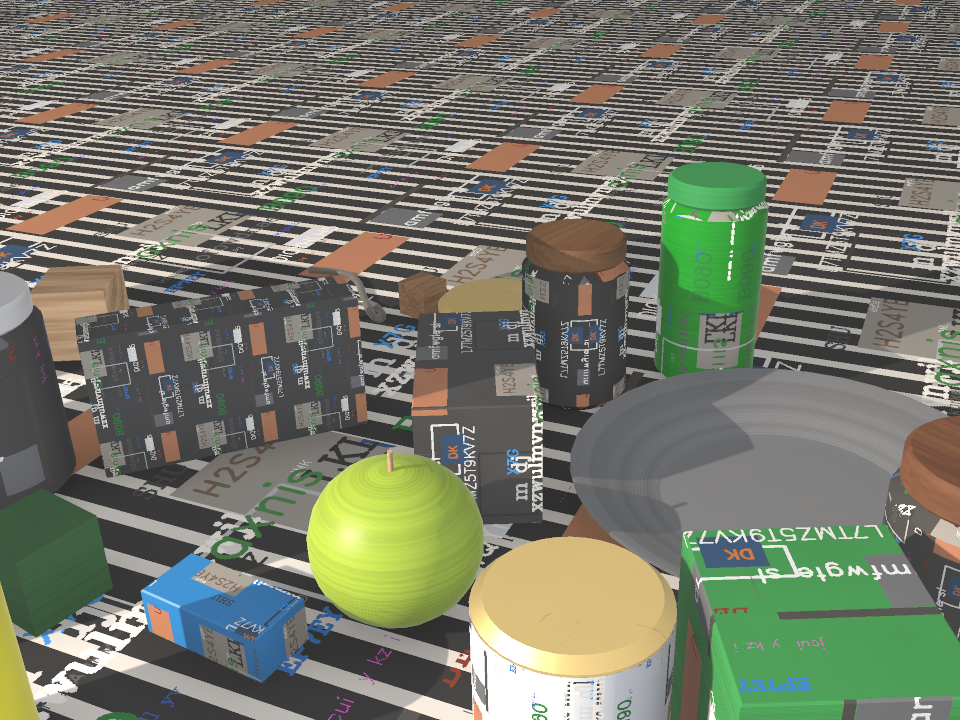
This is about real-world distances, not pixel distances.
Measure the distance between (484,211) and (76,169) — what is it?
50.9cm

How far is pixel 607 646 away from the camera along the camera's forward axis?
0.311m

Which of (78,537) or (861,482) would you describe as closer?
(78,537)

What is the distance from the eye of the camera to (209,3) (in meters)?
2.435

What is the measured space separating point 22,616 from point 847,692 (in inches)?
15.09

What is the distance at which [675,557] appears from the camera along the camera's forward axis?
0.519 m

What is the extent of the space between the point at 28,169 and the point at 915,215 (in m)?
0.973

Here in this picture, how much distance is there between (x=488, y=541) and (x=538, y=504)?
34 mm

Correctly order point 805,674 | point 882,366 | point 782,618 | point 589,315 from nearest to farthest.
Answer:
1. point 805,674
2. point 782,618
3. point 589,315
4. point 882,366

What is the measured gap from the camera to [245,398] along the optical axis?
0.637 m

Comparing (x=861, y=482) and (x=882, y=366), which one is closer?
(x=861, y=482)

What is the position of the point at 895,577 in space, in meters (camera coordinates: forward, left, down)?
(0.338, -0.134, 0.070)

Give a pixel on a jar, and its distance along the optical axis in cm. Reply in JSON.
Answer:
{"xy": [577, 310], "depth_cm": 64.6}

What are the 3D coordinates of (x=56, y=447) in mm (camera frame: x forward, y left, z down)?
(601, 242, 50)

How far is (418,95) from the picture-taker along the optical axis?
152.2cm

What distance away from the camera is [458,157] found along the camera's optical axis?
48.25 inches

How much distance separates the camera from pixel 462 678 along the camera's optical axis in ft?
1.542

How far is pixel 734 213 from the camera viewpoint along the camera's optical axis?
2.125 feet
